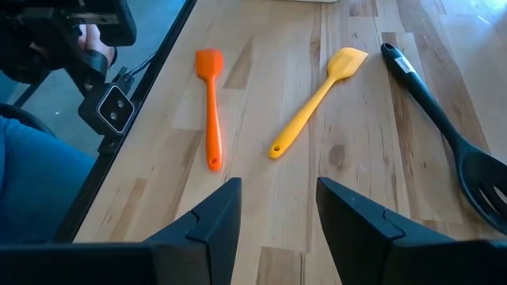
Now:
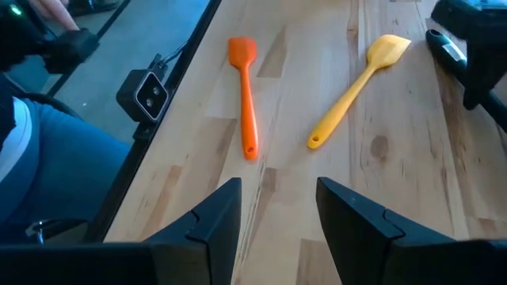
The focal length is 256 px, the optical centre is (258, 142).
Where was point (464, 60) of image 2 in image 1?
[413, 72]
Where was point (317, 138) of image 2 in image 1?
[278, 148]
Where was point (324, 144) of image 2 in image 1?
[285, 153]
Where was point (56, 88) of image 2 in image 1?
[25, 97]
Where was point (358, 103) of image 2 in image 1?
[318, 113]
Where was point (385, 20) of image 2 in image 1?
[345, 33]
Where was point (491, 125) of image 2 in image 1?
[436, 133]
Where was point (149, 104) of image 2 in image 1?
[113, 118]
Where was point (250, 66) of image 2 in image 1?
[216, 78]
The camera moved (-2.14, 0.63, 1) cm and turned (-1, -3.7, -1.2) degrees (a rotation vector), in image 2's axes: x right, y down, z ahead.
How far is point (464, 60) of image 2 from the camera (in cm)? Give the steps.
Match in image 1: (413, 72)
Lens distortion: small
Corrected for the turn = (413, 72) rotated by (1, 3.7, 1.2) degrees = (439, 68)
Disparity in x = 439 − 464 = -25 px
Pixels from centre = 439 − 258 = 181 px
Depth = (focal length × move right − pixels from centre × move ahead) ÷ disparity = (256 × (-2.14) − 181 × 1) ÷ (-25) = (-547.84 − 181) ÷ (-25) = -728.84 ÷ (-25) = 29.2 cm
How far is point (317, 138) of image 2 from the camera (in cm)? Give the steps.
Match in image 1: (278, 148)
Lens distortion: small
Corrected for the turn = (278, 148) rotated by (1, 3.7, 1.2) degrees = (295, 144)
Disparity in x = 295 − 317 = -22 px
Pixels from centre = 295 − 258 = 37 px
Depth = (focal length × move right − pixels from centre × move ahead) ÷ disparity = (256 × (-2.14) − 37 × 1) ÷ (-22) = (-547.84 − 37) ÷ (-22) = -584.84 ÷ (-22) = 26.6 cm
